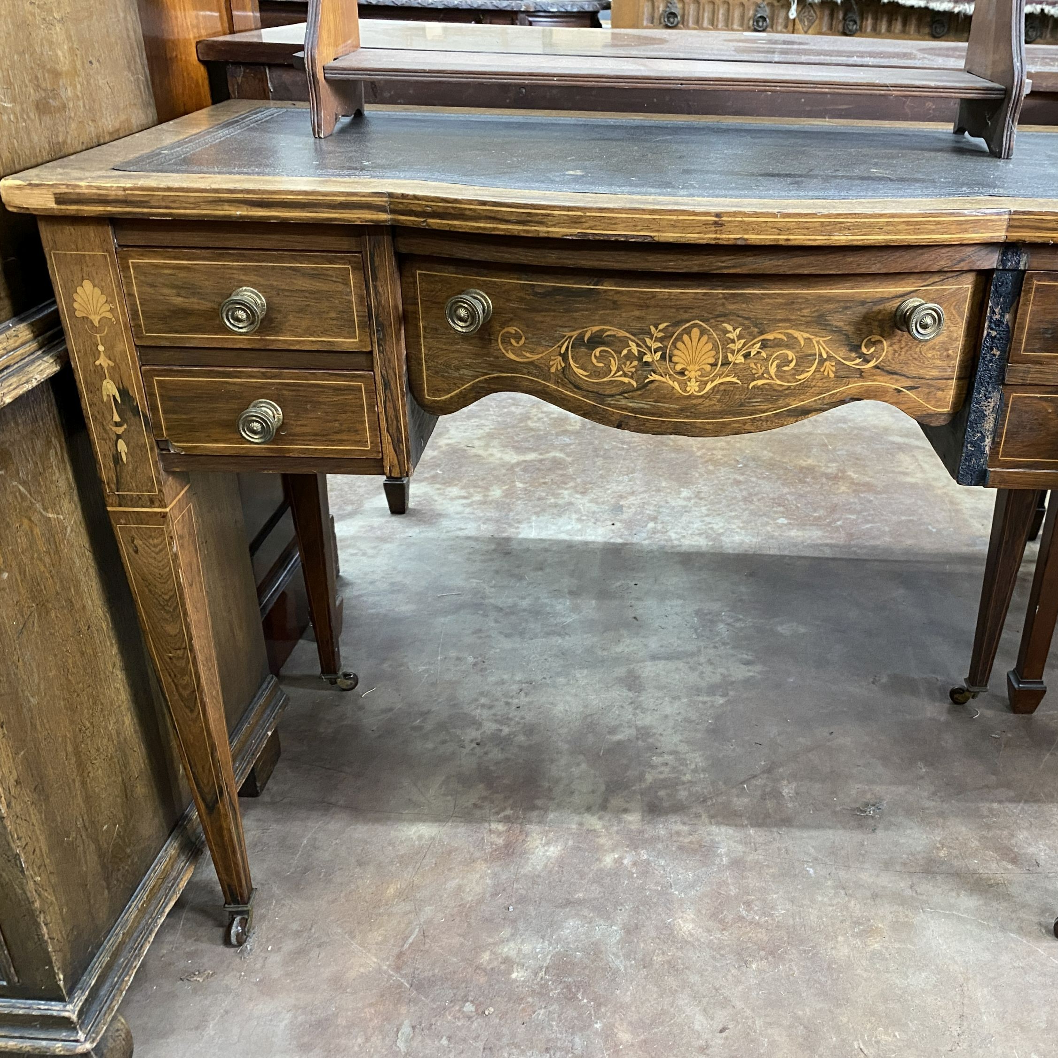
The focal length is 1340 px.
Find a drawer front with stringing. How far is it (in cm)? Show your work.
Pixel: (690, 343)
Edge pixels: (407, 339), (974, 347)
Apparent size = √((974 - 407)² + (347 - 339)²) = 567 px
Real size ≈ 44.9 cm
Depth = focal length · real size / apparent size = 1340 · 44.9 / 567 = 106.1 cm
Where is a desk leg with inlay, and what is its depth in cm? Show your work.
Pixel: (153, 539)
Edge pixels: (74, 223), (243, 940)
Apparent size = √((243 - 74)² + (940 - 223)²) = 737 px
Real size ≈ 60.9 cm
Depth = focal length · real size / apparent size = 1340 · 60.9 / 737 = 110.7 cm
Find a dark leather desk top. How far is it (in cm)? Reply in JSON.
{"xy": [682, 158], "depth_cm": 116.6}
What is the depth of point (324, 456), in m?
1.098
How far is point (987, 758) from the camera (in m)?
1.567
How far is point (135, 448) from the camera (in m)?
1.073
